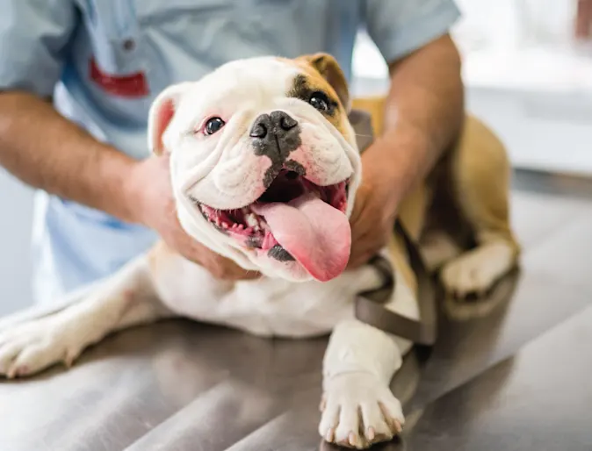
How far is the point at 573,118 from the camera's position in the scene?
2.19 m

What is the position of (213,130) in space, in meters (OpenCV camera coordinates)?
(-0.10, -0.12, 0.94)

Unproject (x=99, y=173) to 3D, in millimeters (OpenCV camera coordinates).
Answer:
(-317, -84, 1209)

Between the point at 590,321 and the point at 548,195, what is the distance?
0.71m

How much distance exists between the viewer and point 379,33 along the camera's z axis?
1.44 m

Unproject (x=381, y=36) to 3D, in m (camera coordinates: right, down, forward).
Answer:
(0.16, -0.36, 1.44)

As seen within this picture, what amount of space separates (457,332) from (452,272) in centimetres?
23

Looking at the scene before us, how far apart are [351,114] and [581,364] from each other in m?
0.48

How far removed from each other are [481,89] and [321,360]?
1451mm

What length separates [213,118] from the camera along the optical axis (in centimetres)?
94

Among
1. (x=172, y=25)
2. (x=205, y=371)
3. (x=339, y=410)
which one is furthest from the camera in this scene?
(x=172, y=25)

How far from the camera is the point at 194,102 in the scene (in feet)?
3.19

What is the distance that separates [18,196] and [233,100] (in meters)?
1.64

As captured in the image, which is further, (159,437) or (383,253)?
(383,253)

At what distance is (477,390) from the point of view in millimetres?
965

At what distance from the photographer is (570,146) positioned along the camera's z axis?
7.16 ft

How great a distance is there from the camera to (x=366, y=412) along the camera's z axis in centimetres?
88

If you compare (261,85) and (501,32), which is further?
(501,32)

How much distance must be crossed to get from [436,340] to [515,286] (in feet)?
0.88

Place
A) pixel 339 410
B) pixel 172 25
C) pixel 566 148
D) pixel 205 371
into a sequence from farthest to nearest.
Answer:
pixel 566 148 > pixel 172 25 > pixel 205 371 > pixel 339 410

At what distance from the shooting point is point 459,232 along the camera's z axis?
63.6 inches

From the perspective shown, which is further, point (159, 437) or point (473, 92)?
point (473, 92)

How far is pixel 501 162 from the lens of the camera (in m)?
1.53
